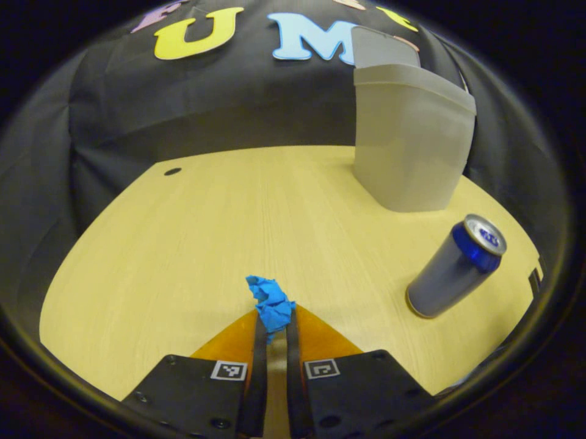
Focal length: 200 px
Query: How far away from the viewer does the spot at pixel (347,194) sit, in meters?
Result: Depth: 0.364 m.
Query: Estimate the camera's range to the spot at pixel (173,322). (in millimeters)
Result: About 147 mm.
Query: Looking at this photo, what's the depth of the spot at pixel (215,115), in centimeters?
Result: That's 51.9 cm.
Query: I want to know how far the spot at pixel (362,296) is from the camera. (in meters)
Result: 0.185 m.
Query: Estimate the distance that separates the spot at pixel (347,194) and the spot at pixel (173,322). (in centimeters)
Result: Roughly 35.9 cm in a straight line.
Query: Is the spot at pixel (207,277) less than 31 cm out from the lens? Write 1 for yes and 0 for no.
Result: 1
